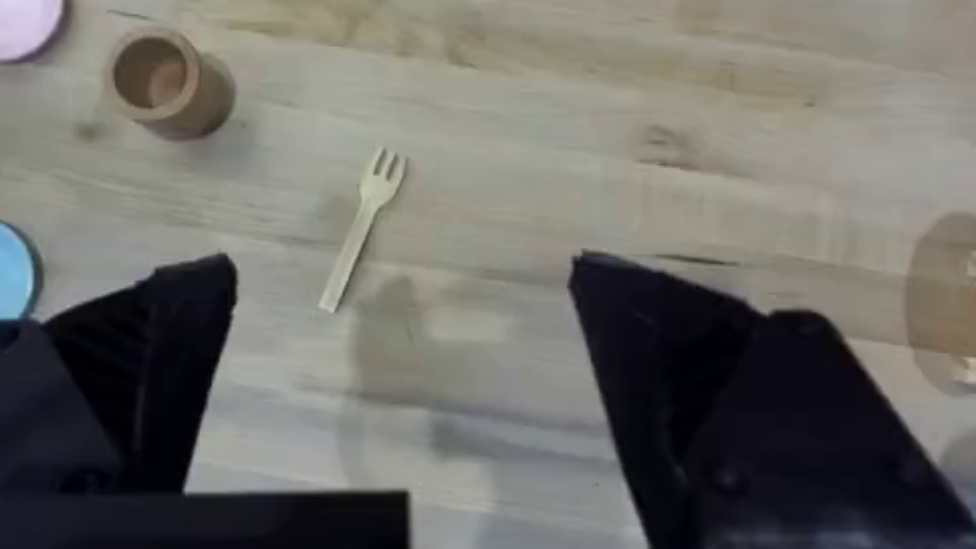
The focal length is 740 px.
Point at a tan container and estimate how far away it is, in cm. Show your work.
Location: (168, 87)
Edge pixels: (113, 51), (224, 116)
Size in pixels = √((224 − 113)² + (116 − 51)²) = 129 px
Physical size ≈ 7.6 cm
Distance = focal length × physical size ÷ size in pixels = 740 × 7.6 ÷ 129 = 43.6 cm
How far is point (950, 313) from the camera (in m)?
0.471
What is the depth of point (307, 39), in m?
0.495
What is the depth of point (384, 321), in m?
0.475
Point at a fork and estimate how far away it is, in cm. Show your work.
Location: (386, 170)
Edge pixels: (319, 305), (395, 153)
Size in pixels = √((395 − 319)² + (305 − 153)²) = 170 px
Physical size ≈ 11.0 cm
Distance = focal length × physical size ÷ size in pixels = 740 × 11.0 ÷ 170 = 47.9 cm
